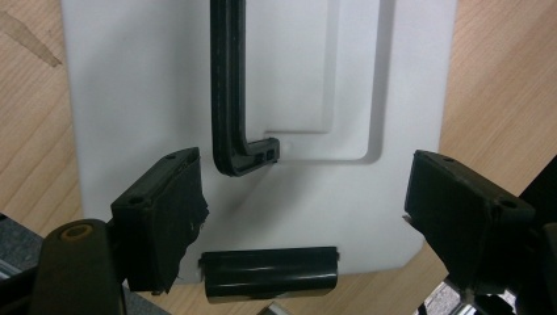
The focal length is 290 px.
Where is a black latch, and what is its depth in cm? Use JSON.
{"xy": [269, 272], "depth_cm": 14.2}
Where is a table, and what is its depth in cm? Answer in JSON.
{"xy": [505, 84], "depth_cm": 17.4}
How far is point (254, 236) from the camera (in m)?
0.145
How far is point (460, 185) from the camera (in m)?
0.076
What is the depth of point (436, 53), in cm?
13.9
